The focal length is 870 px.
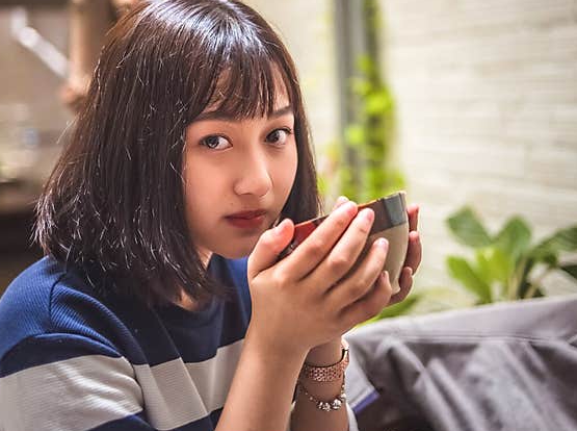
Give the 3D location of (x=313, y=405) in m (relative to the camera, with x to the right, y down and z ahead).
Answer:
(0.02, 0.19, 0.89)

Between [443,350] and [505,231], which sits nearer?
[443,350]

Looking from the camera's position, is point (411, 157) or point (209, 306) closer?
point (209, 306)

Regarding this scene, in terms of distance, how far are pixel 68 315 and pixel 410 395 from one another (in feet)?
2.43

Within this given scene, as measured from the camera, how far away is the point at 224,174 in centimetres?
76

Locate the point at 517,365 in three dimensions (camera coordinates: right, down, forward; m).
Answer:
(0.35, 0.23, 1.36)

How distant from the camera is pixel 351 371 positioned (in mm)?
1303

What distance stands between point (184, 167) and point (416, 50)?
1.92 meters

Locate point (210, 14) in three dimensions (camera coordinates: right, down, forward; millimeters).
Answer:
(-71, -184, 786)

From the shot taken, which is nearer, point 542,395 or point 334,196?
point 542,395

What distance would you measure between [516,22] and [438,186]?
0.58 m

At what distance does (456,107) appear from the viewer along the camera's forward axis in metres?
2.40

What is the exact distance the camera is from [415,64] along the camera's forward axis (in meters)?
2.59

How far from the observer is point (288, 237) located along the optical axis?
0.69 metres

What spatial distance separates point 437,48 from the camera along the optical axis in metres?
2.47

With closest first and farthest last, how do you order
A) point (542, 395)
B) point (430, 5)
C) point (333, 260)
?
point (333, 260), point (542, 395), point (430, 5)

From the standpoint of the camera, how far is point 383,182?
2.77 m

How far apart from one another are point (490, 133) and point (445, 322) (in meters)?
0.96

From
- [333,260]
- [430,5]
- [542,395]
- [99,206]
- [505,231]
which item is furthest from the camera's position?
[430,5]

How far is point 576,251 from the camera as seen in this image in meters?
1.77

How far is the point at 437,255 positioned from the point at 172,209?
1.84m

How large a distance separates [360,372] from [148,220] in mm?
645

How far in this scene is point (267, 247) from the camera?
694 millimetres
